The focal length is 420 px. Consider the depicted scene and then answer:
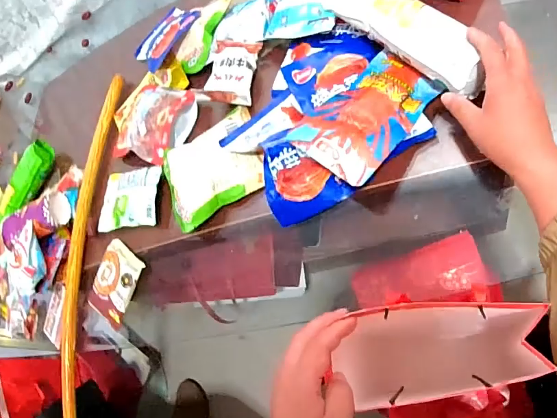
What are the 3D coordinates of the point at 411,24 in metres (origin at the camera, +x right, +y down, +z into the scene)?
(0.134, -0.206, 0.420)

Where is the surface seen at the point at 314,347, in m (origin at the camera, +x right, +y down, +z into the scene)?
(0.025, 0.109, 0.324)

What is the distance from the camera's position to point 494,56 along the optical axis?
35.3 centimetres

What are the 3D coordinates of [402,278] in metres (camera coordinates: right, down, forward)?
(0.177, 0.102, 0.588)

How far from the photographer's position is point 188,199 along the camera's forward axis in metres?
0.531

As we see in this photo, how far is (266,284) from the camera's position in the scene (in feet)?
2.539

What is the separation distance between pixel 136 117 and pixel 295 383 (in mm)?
488

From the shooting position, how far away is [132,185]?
0.619m

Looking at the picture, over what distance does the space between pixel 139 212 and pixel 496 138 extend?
1.565 feet

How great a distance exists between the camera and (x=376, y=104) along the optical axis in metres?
0.441

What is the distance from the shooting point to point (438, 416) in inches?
19.43

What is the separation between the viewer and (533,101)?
34.8 cm

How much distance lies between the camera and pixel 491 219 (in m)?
0.766

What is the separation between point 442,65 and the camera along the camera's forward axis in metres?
0.398
